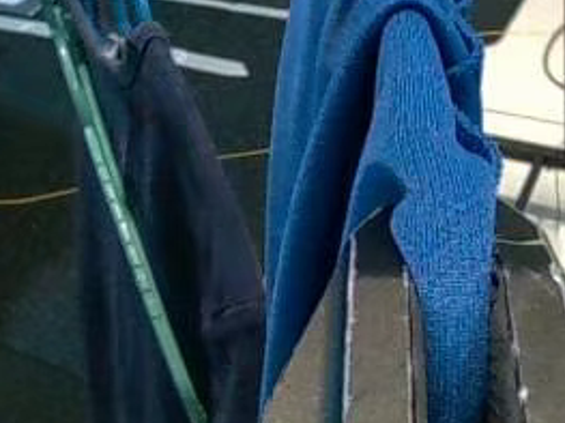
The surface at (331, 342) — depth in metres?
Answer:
0.077
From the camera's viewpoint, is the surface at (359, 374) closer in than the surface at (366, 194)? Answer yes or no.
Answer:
yes
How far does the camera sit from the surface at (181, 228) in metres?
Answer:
0.377
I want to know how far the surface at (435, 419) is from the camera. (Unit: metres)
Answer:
0.076
